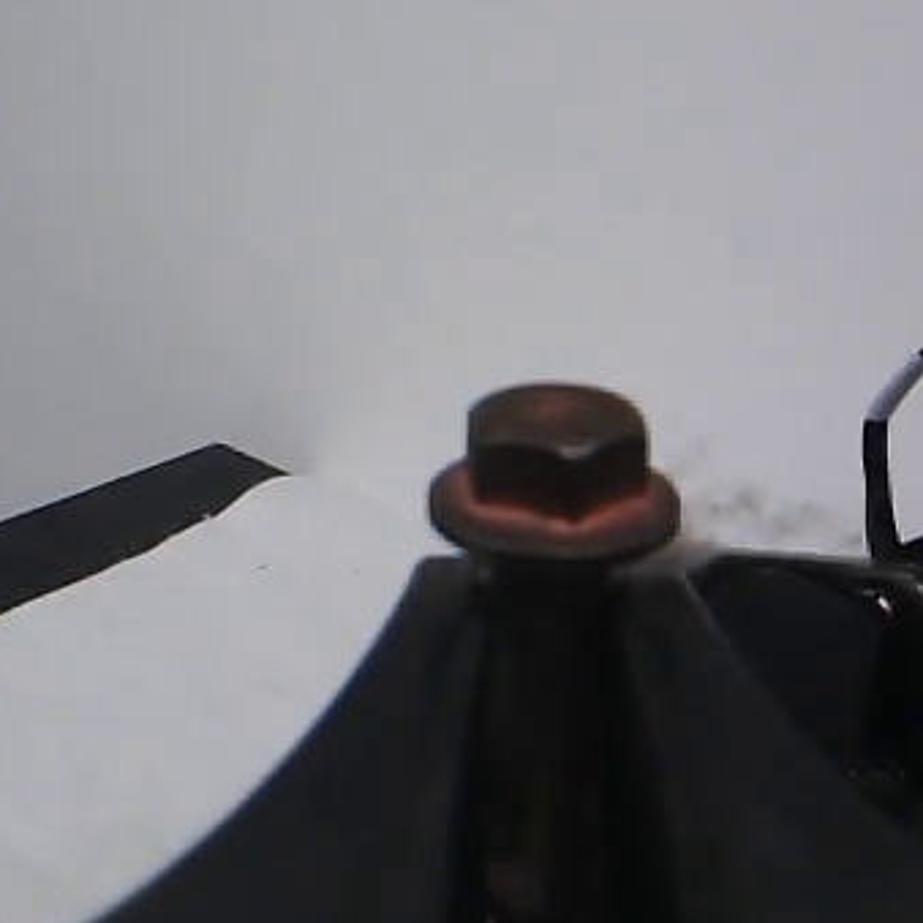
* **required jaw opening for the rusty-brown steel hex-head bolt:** 1.9cm.
